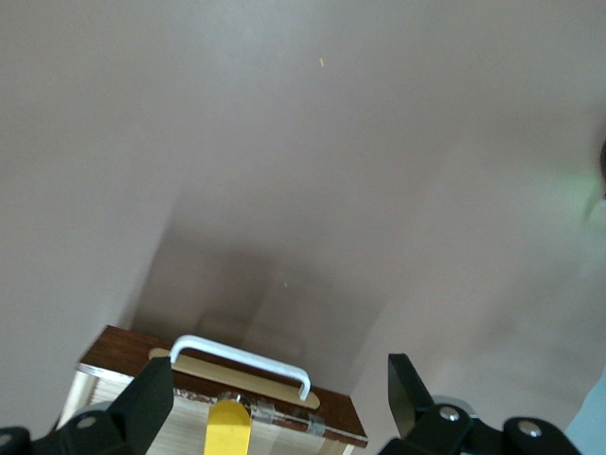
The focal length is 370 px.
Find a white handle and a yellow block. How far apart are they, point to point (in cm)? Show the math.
White handle: at (192, 341), depth ≈ 40.2 cm
Yellow block: at (228, 428), depth ≈ 41.1 cm
Difference in the image plane ≈ 10.9 cm
Depth difference = 41.1 - 40.2 = 0.9 cm
Straight-line distance = √(difference in the image plane² + depth difference²) = √(10.9² + 0.9²) = 10.9 cm
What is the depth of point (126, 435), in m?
0.11
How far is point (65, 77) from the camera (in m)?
0.44
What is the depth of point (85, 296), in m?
0.52
